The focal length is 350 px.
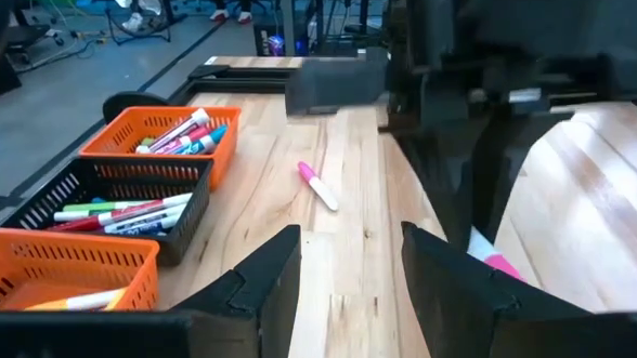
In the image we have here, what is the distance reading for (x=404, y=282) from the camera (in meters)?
0.30

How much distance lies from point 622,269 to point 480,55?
28.0 cm

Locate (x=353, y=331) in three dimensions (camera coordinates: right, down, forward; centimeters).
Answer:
(2.7, 11.6, 26.5)

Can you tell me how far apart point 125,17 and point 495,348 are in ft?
14.80

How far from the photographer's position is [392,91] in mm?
166

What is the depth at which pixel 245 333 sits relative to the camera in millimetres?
53

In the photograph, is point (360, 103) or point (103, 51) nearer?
point (360, 103)

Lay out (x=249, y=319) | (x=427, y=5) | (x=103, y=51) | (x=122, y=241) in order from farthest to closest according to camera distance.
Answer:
(x=103, y=51)
(x=122, y=241)
(x=427, y=5)
(x=249, y=319)

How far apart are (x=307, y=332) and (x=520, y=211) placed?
0.26 meters

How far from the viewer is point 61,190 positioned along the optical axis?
348 millimetres

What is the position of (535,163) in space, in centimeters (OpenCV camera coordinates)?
(26.9, -1.9, 42.8)

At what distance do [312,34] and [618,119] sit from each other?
2.39m

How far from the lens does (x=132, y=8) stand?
143.14 inches

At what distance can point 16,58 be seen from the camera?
3.19 metres

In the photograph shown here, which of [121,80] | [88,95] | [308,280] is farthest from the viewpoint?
[121,80]

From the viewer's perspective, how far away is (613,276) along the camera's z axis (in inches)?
11.61

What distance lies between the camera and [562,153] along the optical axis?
0.45m

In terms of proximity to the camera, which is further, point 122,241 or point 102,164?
point 102,164

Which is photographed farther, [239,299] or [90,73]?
[90,73]

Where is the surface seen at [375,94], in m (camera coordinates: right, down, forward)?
(0.026, -0.039, 0.162)

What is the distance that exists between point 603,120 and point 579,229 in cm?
27.2

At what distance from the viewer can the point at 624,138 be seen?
1.528 ft

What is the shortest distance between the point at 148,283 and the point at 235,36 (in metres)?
3.93
